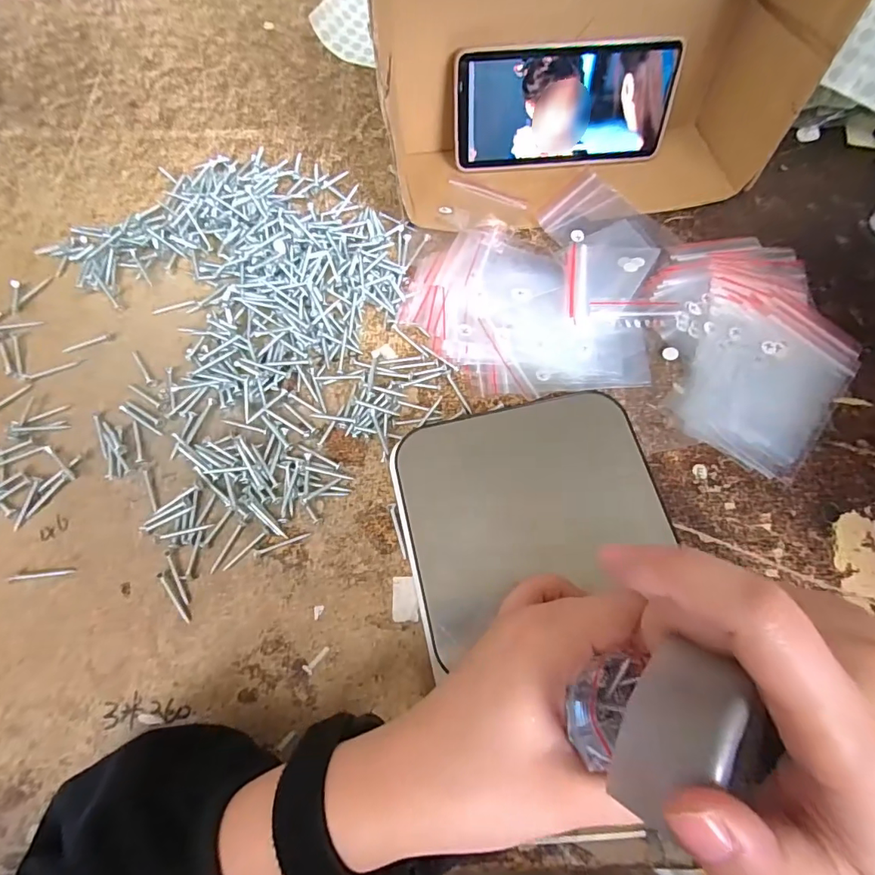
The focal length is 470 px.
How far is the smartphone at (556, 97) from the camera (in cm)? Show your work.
Edge pixels: (455, 112), (672, 97)
Real span parallel to the image plane: about 16.5 cm
Span in the image = sqrt((672 - 455)^2 + (112 - 97)^2) = 218 px
Depth = focal length * real span / span in the image = 470 * 16.5 / 218 = 35.6 cm
